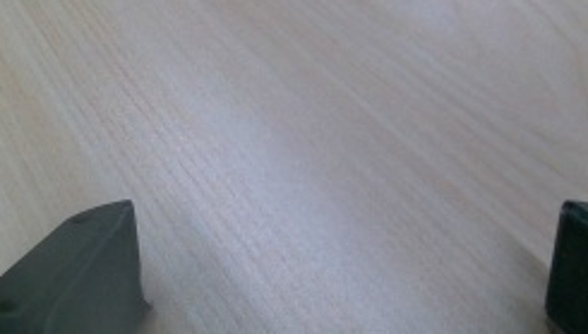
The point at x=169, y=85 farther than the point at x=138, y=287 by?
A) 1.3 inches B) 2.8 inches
A

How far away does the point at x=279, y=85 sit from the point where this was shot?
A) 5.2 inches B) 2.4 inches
A

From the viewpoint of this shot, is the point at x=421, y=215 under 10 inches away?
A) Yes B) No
A

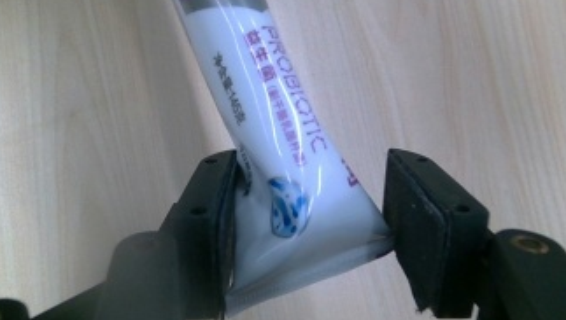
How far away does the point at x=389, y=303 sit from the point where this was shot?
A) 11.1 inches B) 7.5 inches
B

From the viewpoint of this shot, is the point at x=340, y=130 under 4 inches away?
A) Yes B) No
B

